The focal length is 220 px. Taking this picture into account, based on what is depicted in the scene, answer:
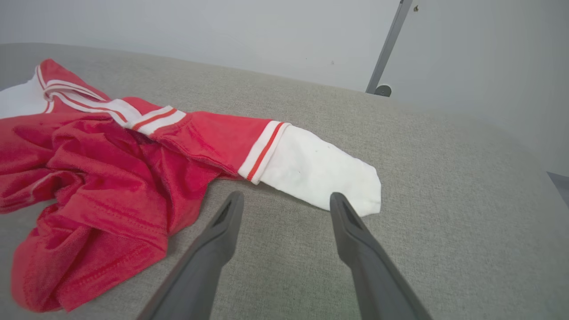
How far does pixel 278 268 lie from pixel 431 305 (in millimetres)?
122

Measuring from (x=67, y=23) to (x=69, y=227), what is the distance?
0.750 meters

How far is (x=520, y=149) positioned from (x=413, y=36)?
0.335 metres

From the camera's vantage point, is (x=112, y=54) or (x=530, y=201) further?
(x=112, y=54)

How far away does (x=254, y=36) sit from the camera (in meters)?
0.514

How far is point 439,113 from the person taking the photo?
13.70 inches

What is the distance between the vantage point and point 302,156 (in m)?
0.205

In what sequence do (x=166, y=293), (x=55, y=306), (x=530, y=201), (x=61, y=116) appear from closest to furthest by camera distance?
(x=166, y=293), (x=55, y=306), (x=61, y=116), (x=530, y=201)

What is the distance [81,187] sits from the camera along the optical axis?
0.500ft

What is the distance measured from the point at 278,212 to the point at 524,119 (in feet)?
2.553

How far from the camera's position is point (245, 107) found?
29.4 cm

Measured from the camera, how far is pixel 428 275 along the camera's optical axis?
181mm

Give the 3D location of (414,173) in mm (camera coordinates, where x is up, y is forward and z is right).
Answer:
(-16, 250, 148)

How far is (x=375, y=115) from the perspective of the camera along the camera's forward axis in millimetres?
316

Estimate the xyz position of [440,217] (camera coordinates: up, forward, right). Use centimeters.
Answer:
(-5.7, 21.7, 15.5)

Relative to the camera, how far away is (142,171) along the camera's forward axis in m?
0.176

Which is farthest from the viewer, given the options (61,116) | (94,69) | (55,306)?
(94,69)

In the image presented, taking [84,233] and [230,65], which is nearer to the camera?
[84,233]

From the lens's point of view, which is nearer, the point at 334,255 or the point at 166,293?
the point at 166,293

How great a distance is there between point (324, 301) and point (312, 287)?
0.012 meters

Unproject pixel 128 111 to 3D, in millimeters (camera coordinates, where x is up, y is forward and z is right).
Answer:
(40, 184, -131)

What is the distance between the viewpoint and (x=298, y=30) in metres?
0.486

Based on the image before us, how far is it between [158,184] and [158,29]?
54.0 centimetres
